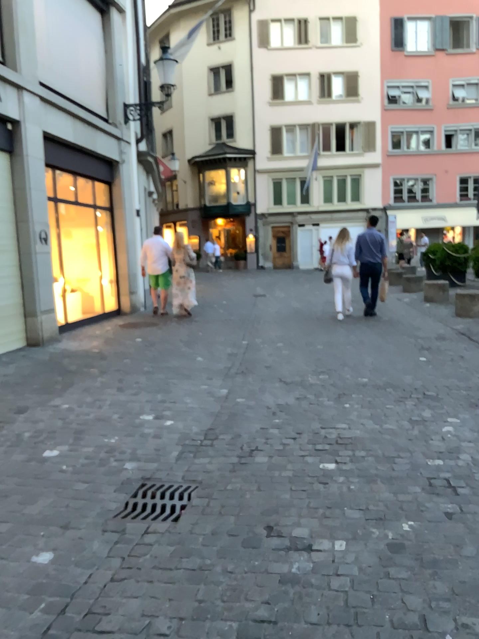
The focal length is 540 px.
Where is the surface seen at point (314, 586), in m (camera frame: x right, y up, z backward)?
(0.30, -1.08, -2.12)

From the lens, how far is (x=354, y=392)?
4.82 meters

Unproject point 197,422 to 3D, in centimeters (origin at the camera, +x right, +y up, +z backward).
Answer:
(-33, -87, -428)

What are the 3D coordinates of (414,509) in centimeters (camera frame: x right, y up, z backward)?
(88, -99, -269)

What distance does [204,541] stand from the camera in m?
2.52

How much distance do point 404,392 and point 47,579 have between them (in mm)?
3375

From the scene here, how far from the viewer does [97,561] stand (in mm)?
2396

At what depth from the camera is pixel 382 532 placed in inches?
98.5

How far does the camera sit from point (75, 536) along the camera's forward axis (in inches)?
103

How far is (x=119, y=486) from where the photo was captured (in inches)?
125

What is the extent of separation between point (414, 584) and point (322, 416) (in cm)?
212

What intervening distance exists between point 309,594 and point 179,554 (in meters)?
0.64

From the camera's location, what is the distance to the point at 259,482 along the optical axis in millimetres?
3143

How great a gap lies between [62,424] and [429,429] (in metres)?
2.77

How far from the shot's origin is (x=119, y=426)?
418 centimetres

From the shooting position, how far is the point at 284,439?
12.4 ft
